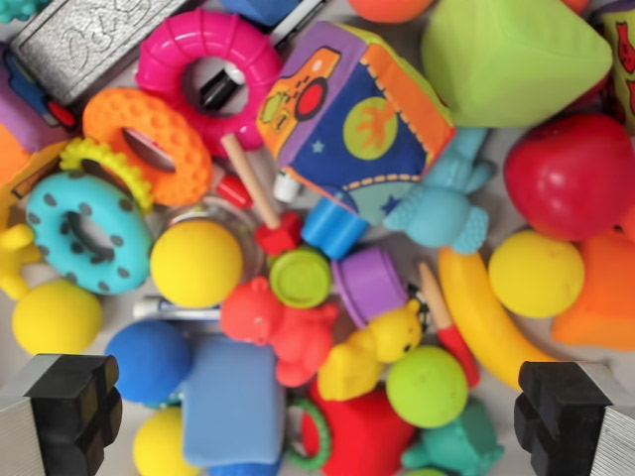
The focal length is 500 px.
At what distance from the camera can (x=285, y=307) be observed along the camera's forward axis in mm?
371

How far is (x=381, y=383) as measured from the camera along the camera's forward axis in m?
0.42

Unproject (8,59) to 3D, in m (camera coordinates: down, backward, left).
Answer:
(-0.108, -0.303, 0.190)

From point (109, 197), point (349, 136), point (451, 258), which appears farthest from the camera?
point (451, 258)

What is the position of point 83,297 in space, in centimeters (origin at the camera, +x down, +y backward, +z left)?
(4.3, -37.6, 17.9)

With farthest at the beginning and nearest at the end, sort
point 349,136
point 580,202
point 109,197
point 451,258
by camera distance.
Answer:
point 451,258
point 109,197
point 580,202
point 349,136

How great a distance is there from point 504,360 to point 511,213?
0.361ft

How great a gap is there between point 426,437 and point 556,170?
23.4 cm

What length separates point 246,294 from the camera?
14.06 inches

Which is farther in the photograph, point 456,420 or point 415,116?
point 456,420

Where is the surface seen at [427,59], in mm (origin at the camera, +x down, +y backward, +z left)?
(-113, -319, -64)

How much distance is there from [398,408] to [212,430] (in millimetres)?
138

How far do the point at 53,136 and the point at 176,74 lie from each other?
83 mm

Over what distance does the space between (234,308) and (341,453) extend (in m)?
0.14

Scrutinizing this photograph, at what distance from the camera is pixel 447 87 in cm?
30.0

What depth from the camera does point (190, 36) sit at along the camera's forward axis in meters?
0.30

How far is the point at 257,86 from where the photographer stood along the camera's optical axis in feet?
1.04

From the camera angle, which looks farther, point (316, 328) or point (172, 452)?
point (172, 452)

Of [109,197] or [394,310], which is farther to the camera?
[394,310]

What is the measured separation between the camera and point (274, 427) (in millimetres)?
370

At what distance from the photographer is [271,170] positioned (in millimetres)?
367

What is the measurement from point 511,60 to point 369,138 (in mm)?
80

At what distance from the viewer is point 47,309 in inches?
14.01
